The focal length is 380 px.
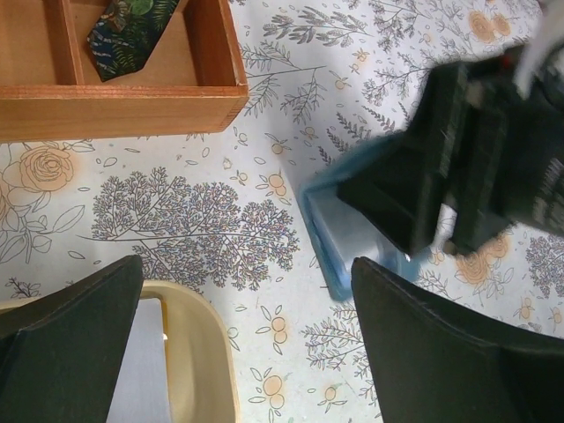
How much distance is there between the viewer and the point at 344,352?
0.852 feet

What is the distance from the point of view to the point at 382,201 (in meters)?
0.23

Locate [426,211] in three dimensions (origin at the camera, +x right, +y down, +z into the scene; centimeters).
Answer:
(7.2, 0.0, 19.5)

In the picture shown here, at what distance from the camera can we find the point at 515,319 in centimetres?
35.0

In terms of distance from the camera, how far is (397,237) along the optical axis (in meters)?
0.22

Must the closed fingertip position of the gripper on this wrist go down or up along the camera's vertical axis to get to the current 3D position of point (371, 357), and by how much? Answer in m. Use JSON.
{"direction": "down", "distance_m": 0.028}

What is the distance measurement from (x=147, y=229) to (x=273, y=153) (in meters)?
0.10

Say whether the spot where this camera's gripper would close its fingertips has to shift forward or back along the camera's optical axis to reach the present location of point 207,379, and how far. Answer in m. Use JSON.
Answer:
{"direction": "forward", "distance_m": 0.047}

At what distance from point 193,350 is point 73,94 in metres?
0.14

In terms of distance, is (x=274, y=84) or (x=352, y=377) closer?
(x=352, y=377)

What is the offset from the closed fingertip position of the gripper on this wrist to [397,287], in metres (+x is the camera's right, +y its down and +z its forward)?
(0.046, 0.001, -0.039)

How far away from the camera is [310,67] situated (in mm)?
302

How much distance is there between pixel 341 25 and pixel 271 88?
0.10 metres

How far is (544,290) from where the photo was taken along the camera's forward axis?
1.242 ft

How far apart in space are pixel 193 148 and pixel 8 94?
0.11 meters

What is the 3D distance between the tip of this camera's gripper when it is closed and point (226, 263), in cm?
8.9

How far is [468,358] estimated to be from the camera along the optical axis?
7.3 centimetres

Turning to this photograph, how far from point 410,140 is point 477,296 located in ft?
0.66

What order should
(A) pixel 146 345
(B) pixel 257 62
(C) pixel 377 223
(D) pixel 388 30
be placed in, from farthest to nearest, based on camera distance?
(D) pixel 388 30, (B) pixel 257 62, (C) pixel 377 223, (A) pixel 146 345

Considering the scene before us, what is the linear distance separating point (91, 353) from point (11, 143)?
0.15 metres

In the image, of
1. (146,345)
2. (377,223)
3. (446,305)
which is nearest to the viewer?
(446,305)

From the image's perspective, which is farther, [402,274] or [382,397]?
[402,274]

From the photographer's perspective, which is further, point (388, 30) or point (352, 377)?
point (388, 30)

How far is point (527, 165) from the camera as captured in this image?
17.1 cm

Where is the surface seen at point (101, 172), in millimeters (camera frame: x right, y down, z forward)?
(-104, -23, 210)

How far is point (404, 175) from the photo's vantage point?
0.712ft

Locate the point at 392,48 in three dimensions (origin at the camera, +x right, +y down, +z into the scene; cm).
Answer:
(10.0, -14.9, 35.4)
